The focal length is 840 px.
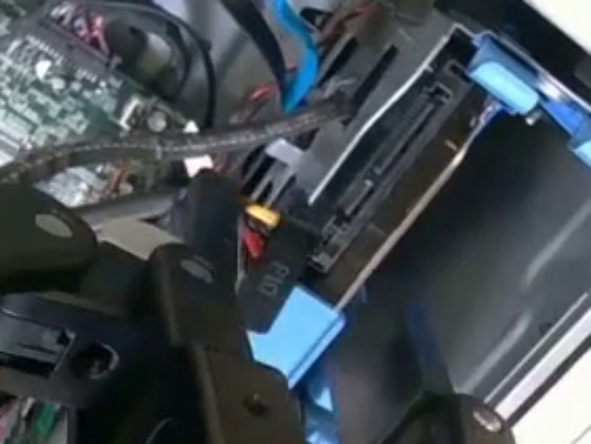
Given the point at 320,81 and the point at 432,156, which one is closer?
the point at 432,156

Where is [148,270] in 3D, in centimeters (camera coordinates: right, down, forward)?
(-2.0, 0.7, 11.3)

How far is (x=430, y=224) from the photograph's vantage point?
1.035 ft

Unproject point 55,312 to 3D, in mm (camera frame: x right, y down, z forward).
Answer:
(-29, 11, 98)

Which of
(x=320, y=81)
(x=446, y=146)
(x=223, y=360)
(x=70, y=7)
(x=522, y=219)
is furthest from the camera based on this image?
(x=70, y=7)

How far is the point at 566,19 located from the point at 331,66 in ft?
0.248

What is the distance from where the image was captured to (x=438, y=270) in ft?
0.948

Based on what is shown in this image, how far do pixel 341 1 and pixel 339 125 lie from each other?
1.53 inches

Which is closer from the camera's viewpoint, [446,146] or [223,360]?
[223,360]

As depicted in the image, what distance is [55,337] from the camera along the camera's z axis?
0.329 ft

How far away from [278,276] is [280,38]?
72 mm

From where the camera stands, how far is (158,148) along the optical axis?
0.206 m

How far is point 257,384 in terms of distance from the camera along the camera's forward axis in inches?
3.70

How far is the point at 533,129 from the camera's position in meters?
0.288

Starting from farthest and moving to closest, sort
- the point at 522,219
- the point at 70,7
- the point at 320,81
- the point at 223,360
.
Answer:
the point at 70,7 > the point at 522,219 > the point at 320,81 > the point at 223,360

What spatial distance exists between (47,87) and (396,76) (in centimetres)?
17.2

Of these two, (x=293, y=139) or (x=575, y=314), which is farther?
(x=293, y=139)

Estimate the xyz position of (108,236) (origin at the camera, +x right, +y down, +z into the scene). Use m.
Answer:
(-0.026, 0.002, 0.117)

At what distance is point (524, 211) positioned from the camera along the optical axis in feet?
0.860

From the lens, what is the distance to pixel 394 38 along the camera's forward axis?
217 mm

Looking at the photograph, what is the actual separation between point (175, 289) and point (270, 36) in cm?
14.0

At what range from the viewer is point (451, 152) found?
0.204 meters

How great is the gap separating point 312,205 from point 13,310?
0.401 ft
